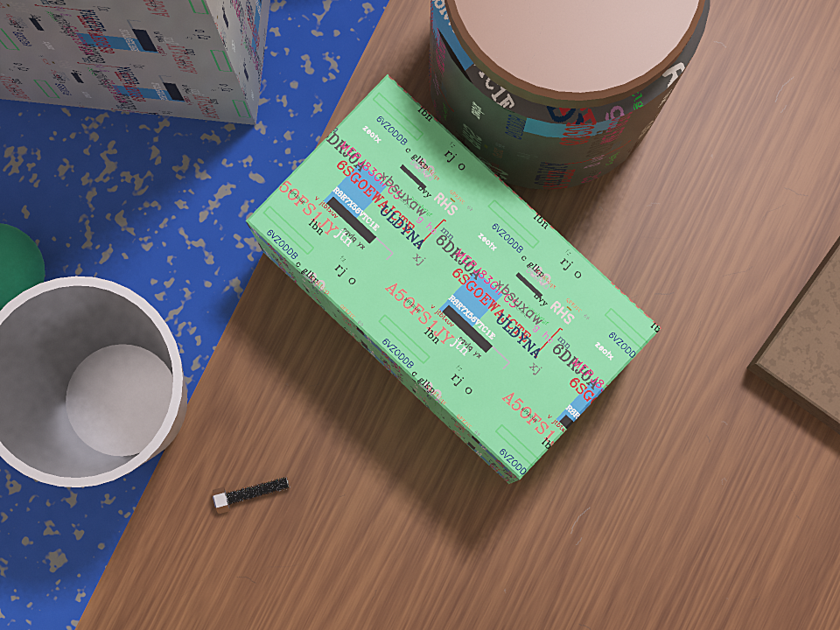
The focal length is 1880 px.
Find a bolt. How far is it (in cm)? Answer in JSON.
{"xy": [247, 493], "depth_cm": 67.9}
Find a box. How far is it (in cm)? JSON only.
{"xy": [450, 280], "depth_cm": 61.9}
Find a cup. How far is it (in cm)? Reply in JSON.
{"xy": [86, 382], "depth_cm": 68.5}
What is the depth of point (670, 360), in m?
0.690
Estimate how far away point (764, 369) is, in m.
0.670
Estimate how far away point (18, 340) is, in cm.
61.8
